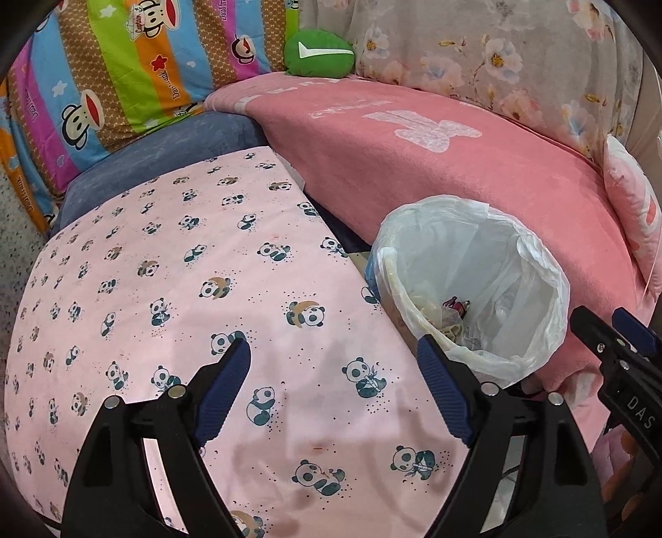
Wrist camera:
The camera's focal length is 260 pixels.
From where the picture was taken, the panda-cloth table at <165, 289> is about 0.247 meters away.
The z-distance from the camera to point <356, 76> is 1.021 meters.
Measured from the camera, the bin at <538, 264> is 0.259 meters away.
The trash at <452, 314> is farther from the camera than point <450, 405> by 0.355 meters.
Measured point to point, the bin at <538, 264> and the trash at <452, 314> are 0.195 meters apart.
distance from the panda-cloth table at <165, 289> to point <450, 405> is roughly 0.291 meters
